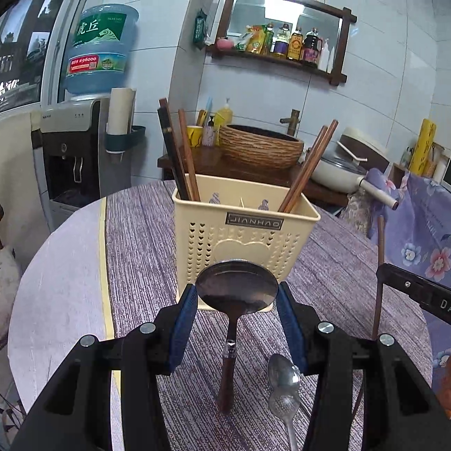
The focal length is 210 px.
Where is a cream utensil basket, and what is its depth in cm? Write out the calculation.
Pixel: (245, 222)
Endpoints: (175, 234), (313, 226)
Size in pixels = sqrt((313 - 175)**2 + (234 - 226)**2) = 138 px
Physical size ~ 13.4 cm
Depth = focal length * physical size / size in pixels = 210 * 13.4 / 138 = 20.4 cm
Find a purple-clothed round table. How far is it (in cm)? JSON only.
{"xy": [139, 243], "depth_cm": 34.5}
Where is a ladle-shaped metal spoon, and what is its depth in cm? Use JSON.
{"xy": [237, 286], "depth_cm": 11.3}
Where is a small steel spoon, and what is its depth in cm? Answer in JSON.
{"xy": [284, 382], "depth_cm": 18.5}
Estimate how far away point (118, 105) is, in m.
0.522
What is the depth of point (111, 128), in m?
0.564
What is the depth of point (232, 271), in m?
0.114
